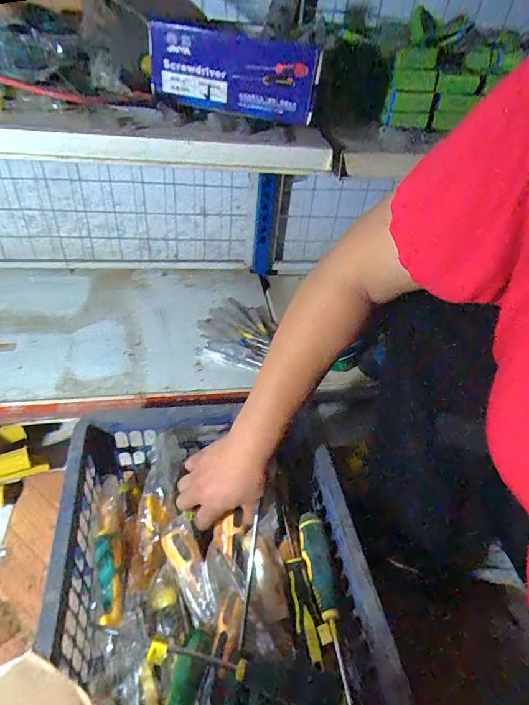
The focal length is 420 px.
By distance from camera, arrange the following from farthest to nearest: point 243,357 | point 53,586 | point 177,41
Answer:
point 243,357 → point 177,41 → point 53,586

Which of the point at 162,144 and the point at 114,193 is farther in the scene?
the point at 114,193

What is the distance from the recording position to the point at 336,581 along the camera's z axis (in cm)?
44.9

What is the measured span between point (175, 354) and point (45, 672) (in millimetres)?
531

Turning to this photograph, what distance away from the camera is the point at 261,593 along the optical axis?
455mm

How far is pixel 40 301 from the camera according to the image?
0.81 metres

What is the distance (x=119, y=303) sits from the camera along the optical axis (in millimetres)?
842

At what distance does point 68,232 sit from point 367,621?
871 millimetres

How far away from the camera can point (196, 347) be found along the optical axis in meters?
0.76

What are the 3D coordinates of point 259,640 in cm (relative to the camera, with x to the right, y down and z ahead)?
(-0.5, 29.2, 42.4)

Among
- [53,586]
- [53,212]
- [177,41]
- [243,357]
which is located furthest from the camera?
[53,212]

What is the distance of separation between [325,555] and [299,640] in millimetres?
86

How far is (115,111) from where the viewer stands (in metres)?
0.46

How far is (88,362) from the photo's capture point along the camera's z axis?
715 mm

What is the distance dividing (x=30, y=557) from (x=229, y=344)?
438mm

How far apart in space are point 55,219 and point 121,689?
806mm

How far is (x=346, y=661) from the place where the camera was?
394 millimetres

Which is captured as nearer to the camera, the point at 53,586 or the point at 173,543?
the point at 53,586

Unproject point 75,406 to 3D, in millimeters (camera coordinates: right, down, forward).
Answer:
(-290, 83, 642)

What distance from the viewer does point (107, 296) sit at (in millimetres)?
852

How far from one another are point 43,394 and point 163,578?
338mm

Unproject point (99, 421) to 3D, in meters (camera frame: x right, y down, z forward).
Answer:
(-0.213, 0.089, 0.541)

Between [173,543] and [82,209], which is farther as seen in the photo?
[82,209]
